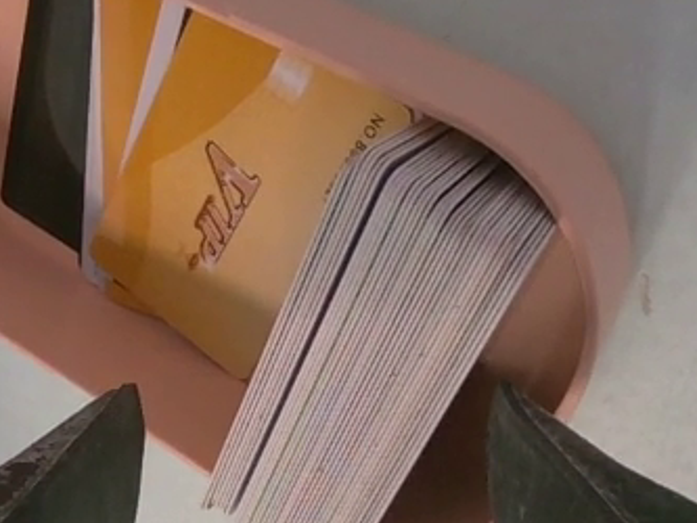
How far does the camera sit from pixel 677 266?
0.18 m

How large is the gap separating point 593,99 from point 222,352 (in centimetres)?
10.7

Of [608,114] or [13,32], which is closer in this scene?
[608,114]

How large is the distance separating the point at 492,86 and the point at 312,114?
0.04 meters

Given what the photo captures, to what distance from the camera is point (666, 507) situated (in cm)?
9.5

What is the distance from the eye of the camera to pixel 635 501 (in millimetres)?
97

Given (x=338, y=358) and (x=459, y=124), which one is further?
(x=338, y=358)

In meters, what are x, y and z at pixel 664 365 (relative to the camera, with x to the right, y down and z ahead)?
(0.066, 0.022, 0.190)

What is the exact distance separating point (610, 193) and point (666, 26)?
0.03m

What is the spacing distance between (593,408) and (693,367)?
0.079 feet

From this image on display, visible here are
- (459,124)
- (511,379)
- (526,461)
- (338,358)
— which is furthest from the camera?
(511,379)

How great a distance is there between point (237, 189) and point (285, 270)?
0.02m

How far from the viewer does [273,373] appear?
17.7 cm

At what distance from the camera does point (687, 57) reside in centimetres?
17.0

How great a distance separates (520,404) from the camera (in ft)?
0.44

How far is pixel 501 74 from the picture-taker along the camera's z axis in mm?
178

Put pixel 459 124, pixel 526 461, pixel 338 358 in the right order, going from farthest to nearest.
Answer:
pixel 338 358 > pixel 459 124 > pixel 526 461

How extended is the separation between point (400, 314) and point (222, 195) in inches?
2.78

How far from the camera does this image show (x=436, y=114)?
0.486 feet

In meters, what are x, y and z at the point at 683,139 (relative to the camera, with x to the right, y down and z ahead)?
(0.064, -0.023, 0.175)

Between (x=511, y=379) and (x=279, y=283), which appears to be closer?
(x=511, y=379)

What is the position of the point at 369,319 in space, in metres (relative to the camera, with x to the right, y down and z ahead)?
(0.004, 0.010, 0.161)

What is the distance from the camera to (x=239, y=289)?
21.8 centimetres
